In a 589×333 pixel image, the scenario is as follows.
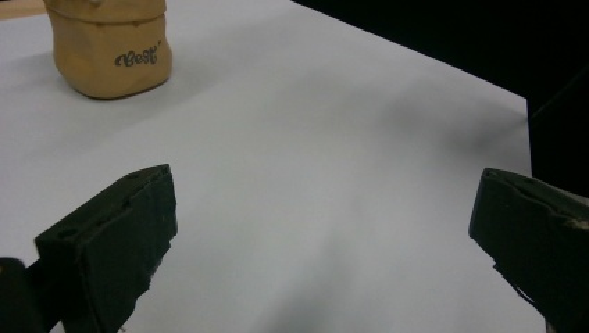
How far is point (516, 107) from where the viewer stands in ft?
1.284

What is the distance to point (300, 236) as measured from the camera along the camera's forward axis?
0.186 m

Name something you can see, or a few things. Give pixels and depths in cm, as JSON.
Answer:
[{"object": "pot", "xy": [109, 47], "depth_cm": 21.3}]

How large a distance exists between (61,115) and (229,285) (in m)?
0.178

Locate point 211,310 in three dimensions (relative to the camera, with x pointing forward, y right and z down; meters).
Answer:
(0.145, -0.040, 0.069)

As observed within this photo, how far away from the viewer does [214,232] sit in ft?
0.575

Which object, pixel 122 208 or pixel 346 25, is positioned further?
pixel 346 25

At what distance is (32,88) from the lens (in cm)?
23.3

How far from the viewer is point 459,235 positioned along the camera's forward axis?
21.4cm

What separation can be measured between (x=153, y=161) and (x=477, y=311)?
0.222 m

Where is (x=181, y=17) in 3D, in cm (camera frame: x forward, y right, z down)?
(38.0, -14.4, -19.0)

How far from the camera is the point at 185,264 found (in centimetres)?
15.9

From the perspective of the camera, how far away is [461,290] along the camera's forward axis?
0.595 feet

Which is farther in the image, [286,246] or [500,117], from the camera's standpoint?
[500,117]

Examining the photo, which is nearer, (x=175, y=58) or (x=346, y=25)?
(x=175, y=58)

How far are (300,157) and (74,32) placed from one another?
0.180m

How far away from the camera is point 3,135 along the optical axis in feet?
0.639

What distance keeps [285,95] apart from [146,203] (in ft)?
0.773
